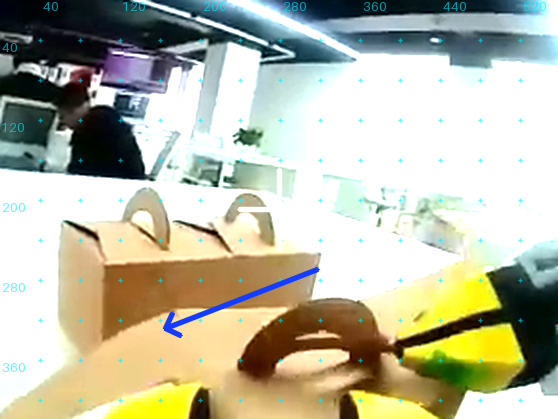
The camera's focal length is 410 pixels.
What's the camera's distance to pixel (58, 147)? 7.8 feet
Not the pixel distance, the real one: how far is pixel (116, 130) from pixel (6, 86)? 2.7 feet
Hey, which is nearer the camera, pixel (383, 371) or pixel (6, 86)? pixel (383, 371)
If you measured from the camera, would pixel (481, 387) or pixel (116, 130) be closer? pixel (481, 387)
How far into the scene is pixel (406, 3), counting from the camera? 11.8 feet
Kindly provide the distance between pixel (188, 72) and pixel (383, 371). 19.9 feet
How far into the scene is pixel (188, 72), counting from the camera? 18.6 feet
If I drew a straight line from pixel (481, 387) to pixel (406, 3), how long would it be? 13.9 feet
